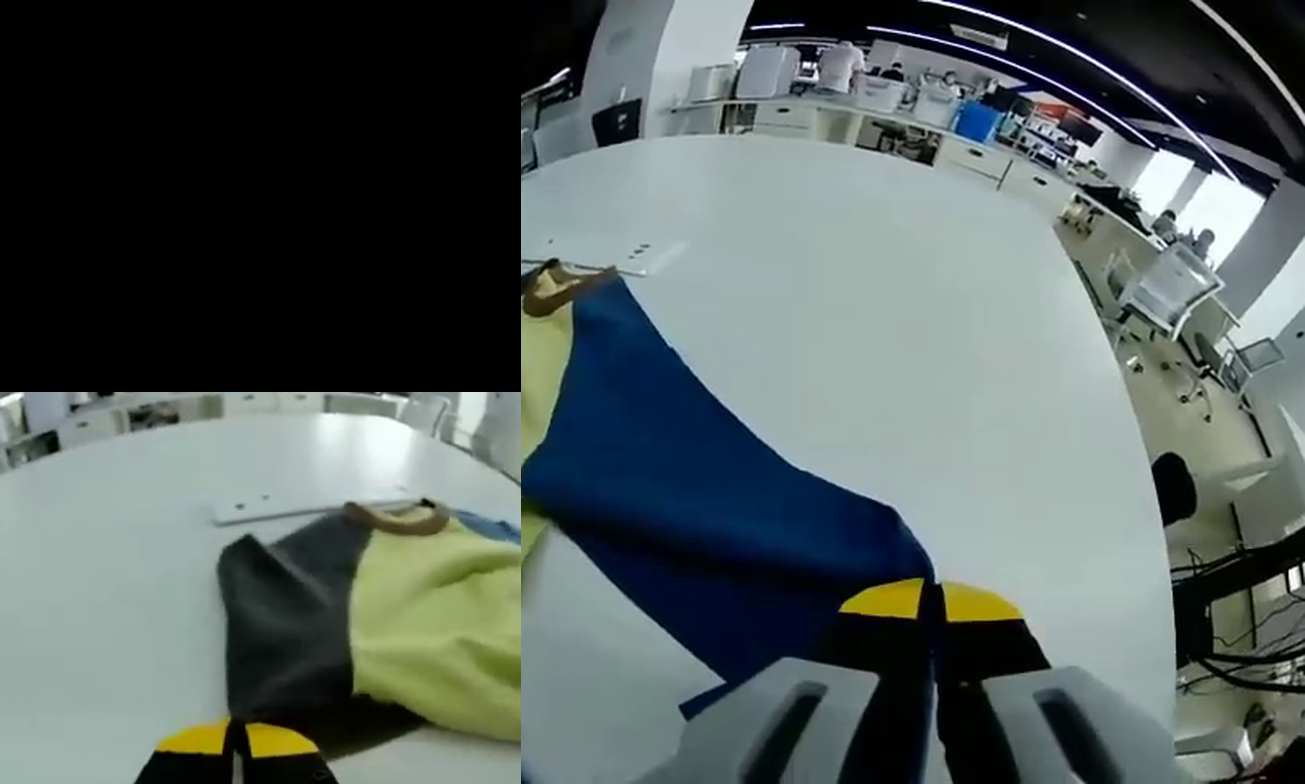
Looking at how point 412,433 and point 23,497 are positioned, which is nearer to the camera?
point 23,497

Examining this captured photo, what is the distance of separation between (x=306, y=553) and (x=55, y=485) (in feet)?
1.468

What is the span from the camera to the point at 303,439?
20.93 inches

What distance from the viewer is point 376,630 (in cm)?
16.7

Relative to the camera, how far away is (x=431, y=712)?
0.126m

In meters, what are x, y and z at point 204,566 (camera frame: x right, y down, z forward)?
(-0.043, -0.017, 0.227)

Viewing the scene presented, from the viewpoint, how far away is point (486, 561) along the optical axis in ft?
0.676

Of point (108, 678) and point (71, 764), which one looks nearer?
point (71, 764)

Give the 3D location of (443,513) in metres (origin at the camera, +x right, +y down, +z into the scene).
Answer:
(0.209, -0.084, 0.288)

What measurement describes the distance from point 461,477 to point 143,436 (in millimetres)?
702

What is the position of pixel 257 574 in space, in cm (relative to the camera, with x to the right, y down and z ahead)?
(-0.2, -0.9, 19.0)

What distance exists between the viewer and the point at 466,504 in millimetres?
350

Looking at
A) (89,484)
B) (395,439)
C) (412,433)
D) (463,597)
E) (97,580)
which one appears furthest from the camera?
(412,433)

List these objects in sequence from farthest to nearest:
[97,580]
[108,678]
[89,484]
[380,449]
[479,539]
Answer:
[380,449] > [89,484] > [479,539] > [97,580] > [108,678]

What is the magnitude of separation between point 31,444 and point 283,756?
309.4 centimetres

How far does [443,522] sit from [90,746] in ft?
1.184

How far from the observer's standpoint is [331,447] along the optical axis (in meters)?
0.493

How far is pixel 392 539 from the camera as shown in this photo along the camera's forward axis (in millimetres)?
256

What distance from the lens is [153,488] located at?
0.349 metres

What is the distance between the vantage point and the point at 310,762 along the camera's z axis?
0.259 feet

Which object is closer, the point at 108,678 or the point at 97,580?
the point at 108,678

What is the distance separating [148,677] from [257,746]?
3.49 inches
